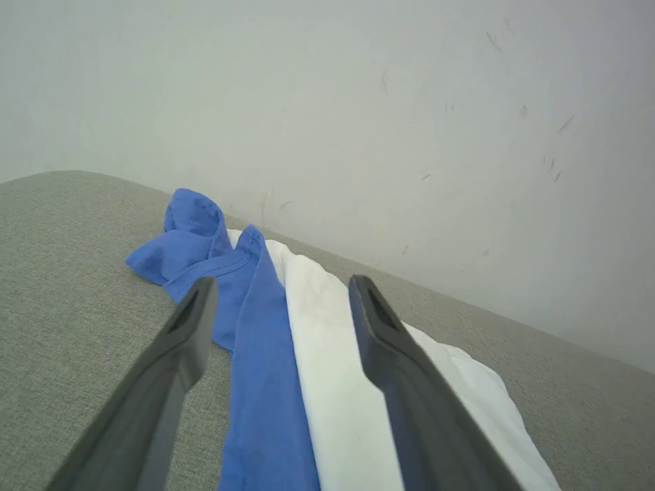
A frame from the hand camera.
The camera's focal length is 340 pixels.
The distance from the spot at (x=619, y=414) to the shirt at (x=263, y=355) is 375 mm.
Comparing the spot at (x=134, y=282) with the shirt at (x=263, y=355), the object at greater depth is the spot at (x=134, y=282).
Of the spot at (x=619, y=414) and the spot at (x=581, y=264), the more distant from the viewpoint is the spot at (x=581, y=264).
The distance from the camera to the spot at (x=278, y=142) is 541 mm.
